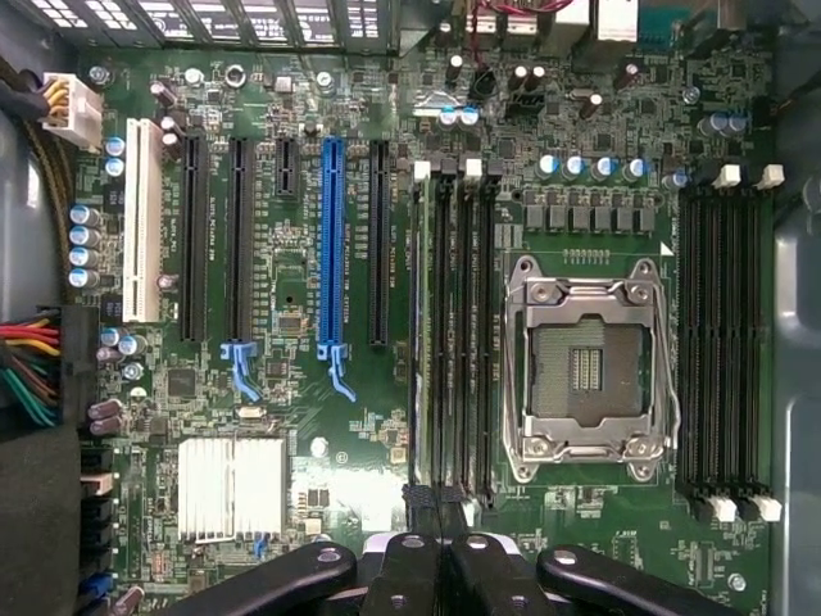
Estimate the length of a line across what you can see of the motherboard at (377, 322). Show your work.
Real span ≈ 30.8 cm
Edges: (103, 321), (768, 324)
Span in the image = sqrt((768 - 103)^2 + (324 - 321)^2) = 665 px
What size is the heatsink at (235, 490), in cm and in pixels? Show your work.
Real span ≈ 4.6 cm
Edges: (178, 490), (285, 490)
Span in the image = 285 - 178 = 107 px
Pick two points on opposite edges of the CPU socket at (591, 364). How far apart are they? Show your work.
Real span ≈ 8.4 cm
Edges: (591, 279), (591, 461)
Span in the image = 461 - 279 = 182 px
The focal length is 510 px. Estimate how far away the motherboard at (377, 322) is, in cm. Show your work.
Distance = focal length * real span / span in the image = 510 * 30.8 / 665 = 23.6 cm
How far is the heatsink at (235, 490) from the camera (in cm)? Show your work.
Distance = focal length * real span / span in the image = 510 * 4.6 / 107 = 21.9 cm
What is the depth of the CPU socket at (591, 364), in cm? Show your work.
Distance = focal length * real span / span in the image = 510 * 8.4 / 182 = 23.5 cm
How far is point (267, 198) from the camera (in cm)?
23.0
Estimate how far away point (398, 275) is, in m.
0.23
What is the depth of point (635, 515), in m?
0.24
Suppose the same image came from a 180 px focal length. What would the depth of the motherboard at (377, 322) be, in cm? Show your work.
Distance = focal length * real span / span in the image = 180 * 30.8 / 665 = 8.3 cm
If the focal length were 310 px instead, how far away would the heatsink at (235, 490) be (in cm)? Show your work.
Distance = focal length * real span / span in the image = 310 * 4.6 / 107 = 13.3 cm
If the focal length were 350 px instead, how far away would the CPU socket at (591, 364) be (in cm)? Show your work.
Distance = focal length * real span / span in the image = 350 * 8.4 / 182 = 16.2 cm
